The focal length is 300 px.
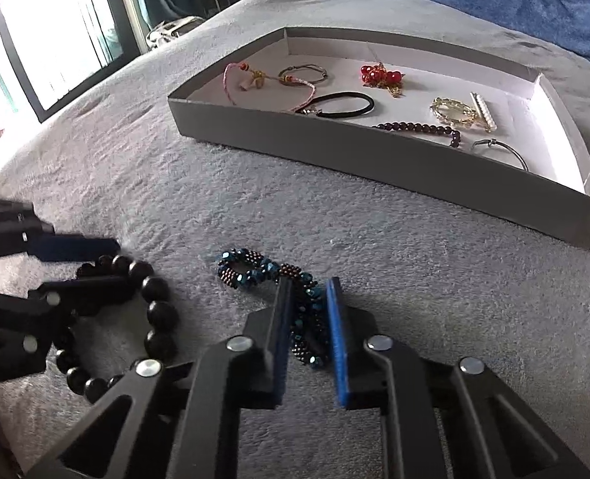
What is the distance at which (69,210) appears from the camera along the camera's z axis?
0.605 feet

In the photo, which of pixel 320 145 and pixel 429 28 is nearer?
pixel 320 145

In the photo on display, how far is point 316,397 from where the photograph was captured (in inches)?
4.03

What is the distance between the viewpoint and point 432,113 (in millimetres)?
199

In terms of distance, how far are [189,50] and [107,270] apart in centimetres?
36.6

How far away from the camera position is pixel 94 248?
147 millimetres

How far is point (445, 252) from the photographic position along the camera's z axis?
132 mm

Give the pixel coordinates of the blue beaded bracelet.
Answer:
[242,269]

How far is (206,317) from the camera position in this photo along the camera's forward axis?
0.129 m

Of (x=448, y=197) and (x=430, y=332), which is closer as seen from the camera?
(x=430, y=332)

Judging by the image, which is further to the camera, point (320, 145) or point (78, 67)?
point (78, 67)

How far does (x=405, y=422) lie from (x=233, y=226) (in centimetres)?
12.9

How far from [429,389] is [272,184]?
13.9 cm

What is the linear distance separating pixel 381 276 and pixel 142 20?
83.79 inches

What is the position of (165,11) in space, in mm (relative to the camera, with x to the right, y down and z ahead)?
(-847, -1406, 1314)

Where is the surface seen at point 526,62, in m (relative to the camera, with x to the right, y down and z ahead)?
(0.354, -0.264, 0.284)

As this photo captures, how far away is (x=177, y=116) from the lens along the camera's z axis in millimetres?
195

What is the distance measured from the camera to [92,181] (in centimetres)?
20.3
